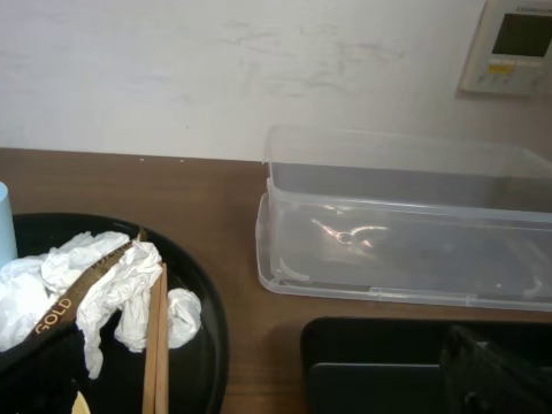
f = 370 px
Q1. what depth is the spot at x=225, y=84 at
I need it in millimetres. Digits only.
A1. 573

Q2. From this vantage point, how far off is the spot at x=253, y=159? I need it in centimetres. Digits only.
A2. 63.7

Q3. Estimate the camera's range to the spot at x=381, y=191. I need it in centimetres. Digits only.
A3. 49.7

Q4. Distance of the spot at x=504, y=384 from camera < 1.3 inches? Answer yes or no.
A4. No

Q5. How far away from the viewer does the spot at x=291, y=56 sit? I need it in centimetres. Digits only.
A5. 56.3

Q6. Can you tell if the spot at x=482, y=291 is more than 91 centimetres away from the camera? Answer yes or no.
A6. No

